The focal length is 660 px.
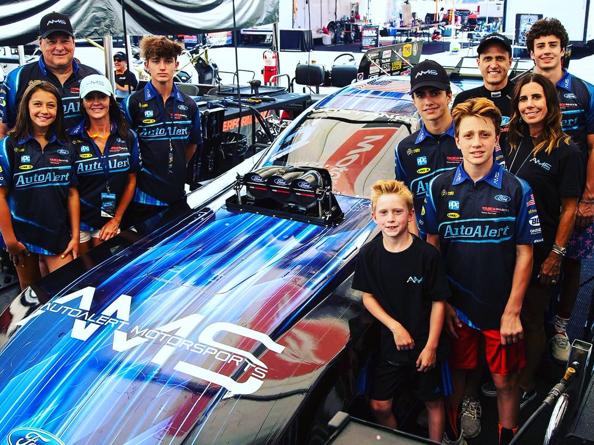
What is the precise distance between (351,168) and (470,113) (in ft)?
4.11

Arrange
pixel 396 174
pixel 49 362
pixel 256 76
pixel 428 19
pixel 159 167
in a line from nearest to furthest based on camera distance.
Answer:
pixel 49 362, pixel 396 174, pixel 159 167, pixel 256 76, pixel 428 19

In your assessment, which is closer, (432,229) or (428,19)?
(432,229)

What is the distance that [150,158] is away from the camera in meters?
4.33

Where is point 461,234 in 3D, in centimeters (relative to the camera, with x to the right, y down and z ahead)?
(74, 5, 297)

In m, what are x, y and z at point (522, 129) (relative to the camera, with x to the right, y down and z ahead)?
(1.18, -0.49, 3.43)

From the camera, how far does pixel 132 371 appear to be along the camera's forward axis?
2.65 metres

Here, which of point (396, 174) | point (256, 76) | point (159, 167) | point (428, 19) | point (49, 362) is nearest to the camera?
point (49, 362)

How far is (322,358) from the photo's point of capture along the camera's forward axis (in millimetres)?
2707

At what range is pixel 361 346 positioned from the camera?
9.61 feet

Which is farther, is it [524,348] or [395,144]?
[395,144]

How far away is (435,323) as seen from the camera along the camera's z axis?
2.89 meters

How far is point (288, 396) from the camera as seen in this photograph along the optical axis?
2541 mm

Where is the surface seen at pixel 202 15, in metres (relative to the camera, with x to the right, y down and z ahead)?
(-1.09, -2.37, 7.51)

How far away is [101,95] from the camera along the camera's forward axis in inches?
152

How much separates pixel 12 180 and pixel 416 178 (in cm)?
226

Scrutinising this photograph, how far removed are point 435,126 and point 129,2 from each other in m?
4.18

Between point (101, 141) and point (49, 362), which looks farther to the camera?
point (101, 141)

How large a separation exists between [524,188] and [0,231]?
116 inches

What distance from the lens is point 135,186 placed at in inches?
170

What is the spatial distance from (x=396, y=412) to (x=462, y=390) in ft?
1.12

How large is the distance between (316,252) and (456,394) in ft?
3.18

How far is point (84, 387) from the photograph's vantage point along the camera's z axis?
8.58 ft
